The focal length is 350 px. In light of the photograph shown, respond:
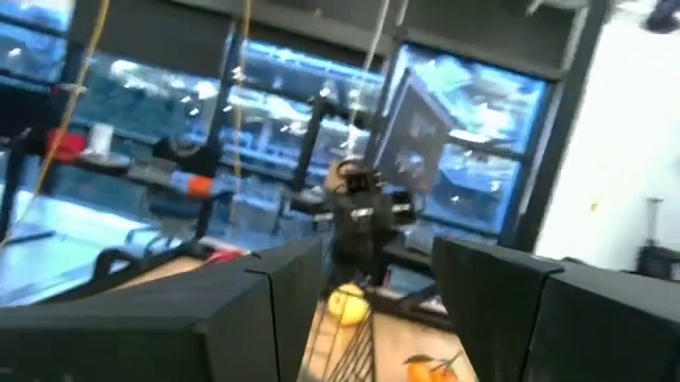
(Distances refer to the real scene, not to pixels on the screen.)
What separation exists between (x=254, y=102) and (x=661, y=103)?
234.5 cm

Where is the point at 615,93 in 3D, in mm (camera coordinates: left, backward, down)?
(-1624, -2025, -597)

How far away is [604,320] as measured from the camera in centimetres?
5.4

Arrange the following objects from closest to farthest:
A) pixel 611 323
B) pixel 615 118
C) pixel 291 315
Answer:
pixel 611 323
pixel 291 315
pixel 615 118

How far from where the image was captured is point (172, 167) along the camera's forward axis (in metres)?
1.63

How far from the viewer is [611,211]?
2.08m

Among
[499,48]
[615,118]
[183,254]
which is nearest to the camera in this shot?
[183,254]

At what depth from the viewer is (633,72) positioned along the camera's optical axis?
6.602 ft

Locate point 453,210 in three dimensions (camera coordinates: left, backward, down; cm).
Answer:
(-51.0, -159.4, 7.7)

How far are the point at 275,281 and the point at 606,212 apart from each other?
2.58 m

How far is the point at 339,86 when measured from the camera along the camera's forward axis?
161.6 centimetres

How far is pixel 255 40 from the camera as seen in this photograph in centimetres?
162.5

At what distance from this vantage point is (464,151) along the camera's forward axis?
1.56 m

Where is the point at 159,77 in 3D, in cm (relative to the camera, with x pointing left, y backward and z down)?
(91.4, -170.5, -58.1)

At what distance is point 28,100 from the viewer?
70.91 inches

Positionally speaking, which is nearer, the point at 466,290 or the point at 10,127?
the point at 466,290

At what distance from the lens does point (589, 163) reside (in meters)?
2.06

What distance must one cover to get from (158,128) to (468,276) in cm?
192.8

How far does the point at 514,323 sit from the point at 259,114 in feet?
5.49

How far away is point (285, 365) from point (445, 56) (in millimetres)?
1664

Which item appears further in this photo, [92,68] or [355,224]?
[92,68]

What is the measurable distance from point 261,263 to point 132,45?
2.07 m

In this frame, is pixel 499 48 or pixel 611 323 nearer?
pixel 611 323
